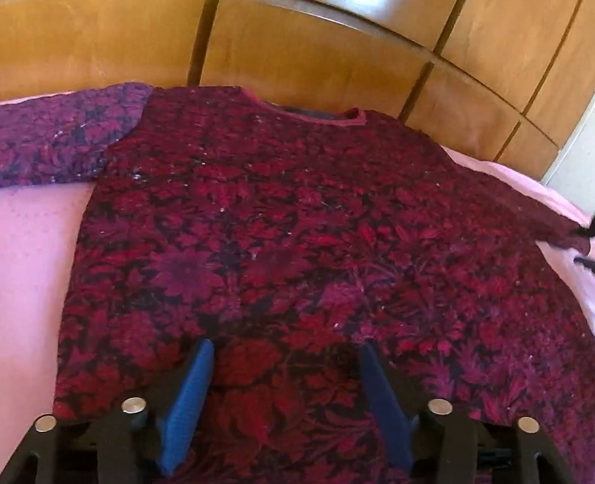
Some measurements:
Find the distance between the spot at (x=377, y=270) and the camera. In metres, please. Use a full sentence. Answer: The z-distance from the camera to the spot at (x=377, y=270) is 0.165 m.
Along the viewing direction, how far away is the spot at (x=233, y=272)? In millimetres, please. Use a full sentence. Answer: The spot at (x=233, y=272) sits 144 mm from the camera.
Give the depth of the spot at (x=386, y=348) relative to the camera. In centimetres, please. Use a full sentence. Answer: The z-distance from the camera to the spot at (x=386, y=348) is 13.1 cm.
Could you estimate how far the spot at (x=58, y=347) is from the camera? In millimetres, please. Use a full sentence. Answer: The spot at (x=58, y=347) sits 93 mm from the camera.
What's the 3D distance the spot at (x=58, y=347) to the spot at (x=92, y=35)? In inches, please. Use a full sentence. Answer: Taking depth into account, the spot at (x=58, y=347) and the spot at (x=92, y=35) are 16.4 in apart.
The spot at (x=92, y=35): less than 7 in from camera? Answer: no
